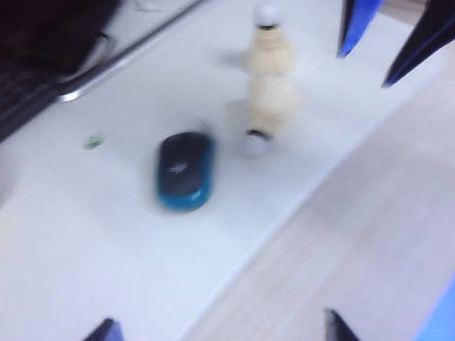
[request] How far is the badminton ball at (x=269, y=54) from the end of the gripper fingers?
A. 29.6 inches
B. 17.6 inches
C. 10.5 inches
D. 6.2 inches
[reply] B
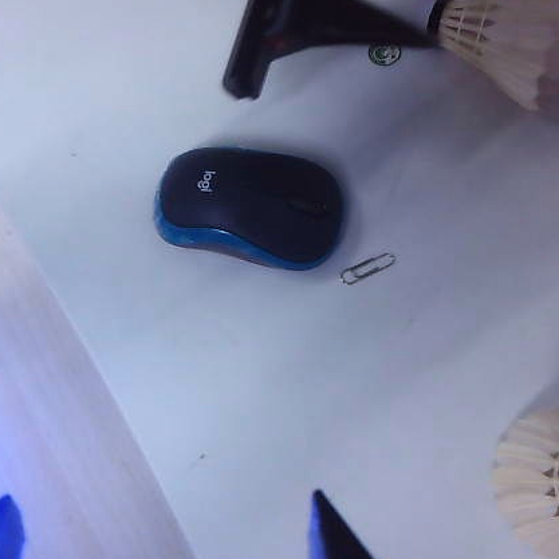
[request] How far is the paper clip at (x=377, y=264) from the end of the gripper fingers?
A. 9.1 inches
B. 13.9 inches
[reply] A
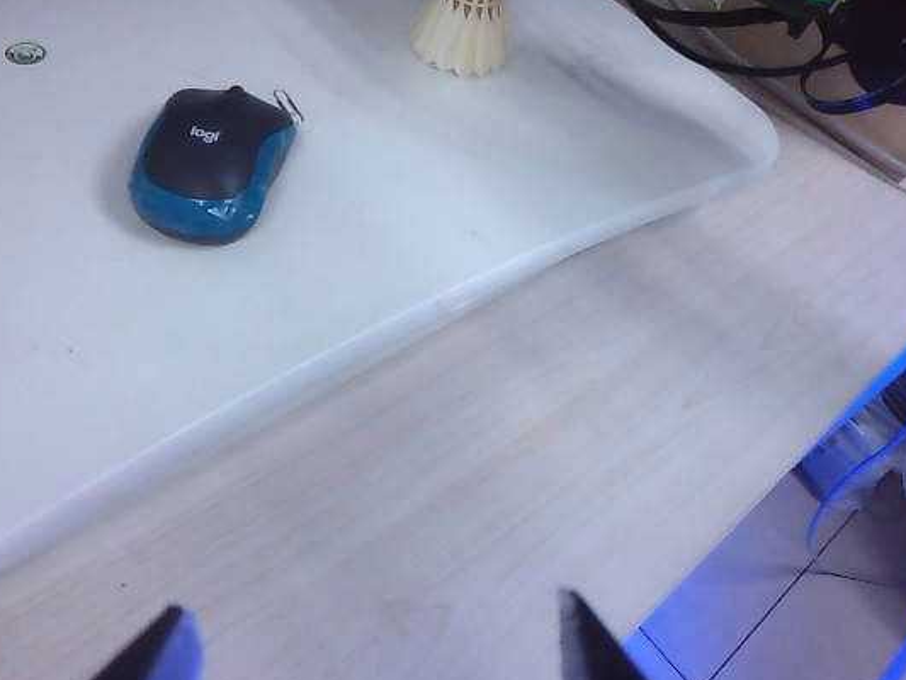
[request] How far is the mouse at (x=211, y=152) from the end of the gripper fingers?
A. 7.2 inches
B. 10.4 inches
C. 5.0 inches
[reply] B
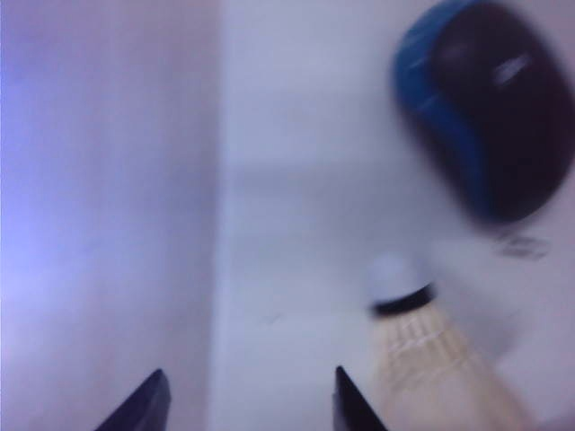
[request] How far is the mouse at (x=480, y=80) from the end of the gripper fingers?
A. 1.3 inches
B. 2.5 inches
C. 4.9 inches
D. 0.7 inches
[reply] C
